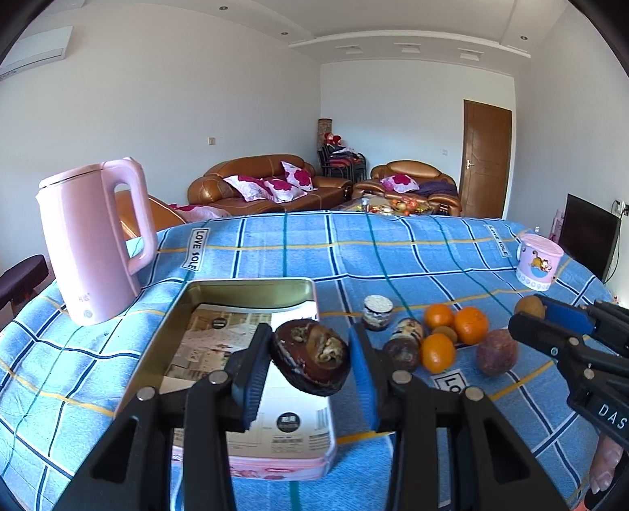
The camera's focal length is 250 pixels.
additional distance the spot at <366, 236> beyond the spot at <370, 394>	1.2 feet
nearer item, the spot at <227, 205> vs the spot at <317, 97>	The spot at <227, 205>
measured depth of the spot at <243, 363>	0.3 feet
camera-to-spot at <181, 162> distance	7.1 feet
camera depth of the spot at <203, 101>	7.0 feet
